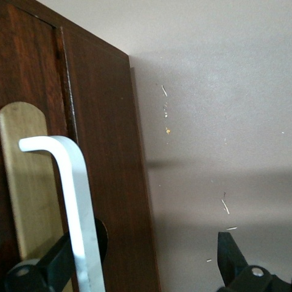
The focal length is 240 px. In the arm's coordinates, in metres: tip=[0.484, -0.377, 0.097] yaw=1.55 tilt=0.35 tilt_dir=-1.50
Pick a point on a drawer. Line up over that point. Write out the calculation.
Drawer: pixel (34, 182)
Going straight down, the gripper lands at: (186, 193)
Error right in the picture: about -0.049 m
Error up in the picture: about 0.048 m
Picture right, in the arm's axes = (cos(yaw), sin(yaw)) = (cos(1.55), sin(1.55)) = (0.021, 1.000)
Picture up, in the arm's axes = (-sin(yaw), cos(yaw)) = (-1.000, 0.021)
Move = error right * picture right + error up * picture up = -0.049 * (0.021, 1.000) + 0.048 * (-1.000, 0.021) = (-0.049, -0.048) m
Goal = tip + move = (0.484, -0.377) + (-0.049, -0.048) = (0.435, -0.425) m
Distance to move = sqrt((-0.049)^2 + (-0.048)^2) = 0.069 m
Lined up before the move (within 0.02 m)? 0.069 >= 0.02, so no
